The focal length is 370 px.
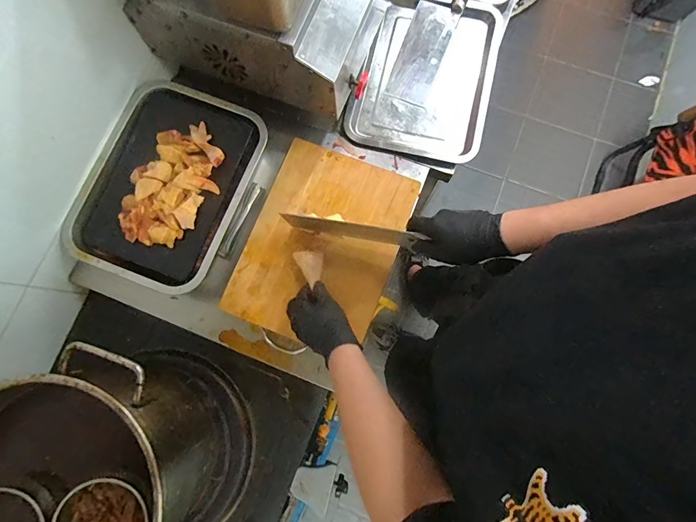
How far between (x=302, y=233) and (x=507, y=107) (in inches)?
52.80

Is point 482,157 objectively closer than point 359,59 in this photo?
No

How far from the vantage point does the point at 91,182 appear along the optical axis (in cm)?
64.1

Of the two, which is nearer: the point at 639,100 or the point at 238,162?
the point at 238,162

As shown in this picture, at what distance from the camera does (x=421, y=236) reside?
0.54 m

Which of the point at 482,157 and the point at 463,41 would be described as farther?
the point at 482,157

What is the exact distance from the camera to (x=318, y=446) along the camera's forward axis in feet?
2.52

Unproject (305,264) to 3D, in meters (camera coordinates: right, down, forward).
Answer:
(-0.072, 0.005, 0.634)

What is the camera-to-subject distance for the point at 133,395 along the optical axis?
503 millimetres

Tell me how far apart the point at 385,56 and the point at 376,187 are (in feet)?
0.93

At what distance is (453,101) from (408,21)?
0.19 meters

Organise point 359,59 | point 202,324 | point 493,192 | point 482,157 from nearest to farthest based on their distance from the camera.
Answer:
1. point 202,324
2. point 359,59
3. point 493,192
4. point 482,157

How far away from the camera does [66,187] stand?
610 mm

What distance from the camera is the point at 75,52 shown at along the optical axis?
0.56 m

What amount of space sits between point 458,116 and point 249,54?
1.292 feet

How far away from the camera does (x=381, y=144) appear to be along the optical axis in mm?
706

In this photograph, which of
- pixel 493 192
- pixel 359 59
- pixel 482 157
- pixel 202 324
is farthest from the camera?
pixel 482 157

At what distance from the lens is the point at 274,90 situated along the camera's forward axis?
0.63 metres

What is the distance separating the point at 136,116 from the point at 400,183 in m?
0.49

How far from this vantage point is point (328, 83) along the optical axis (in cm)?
56.3

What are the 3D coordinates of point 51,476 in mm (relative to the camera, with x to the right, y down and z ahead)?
(-406, 294, 507)

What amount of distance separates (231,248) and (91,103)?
318 mm

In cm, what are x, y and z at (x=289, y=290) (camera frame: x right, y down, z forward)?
(-10.2, 5.1, 64.9)
